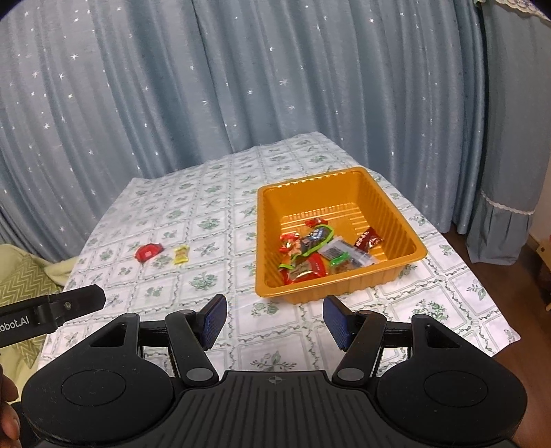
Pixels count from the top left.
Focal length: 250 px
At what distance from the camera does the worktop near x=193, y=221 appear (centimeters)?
58.5
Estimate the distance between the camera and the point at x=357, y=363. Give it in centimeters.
6.1
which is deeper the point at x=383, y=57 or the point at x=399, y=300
point at x=383, y=57
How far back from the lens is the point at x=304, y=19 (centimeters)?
68.8
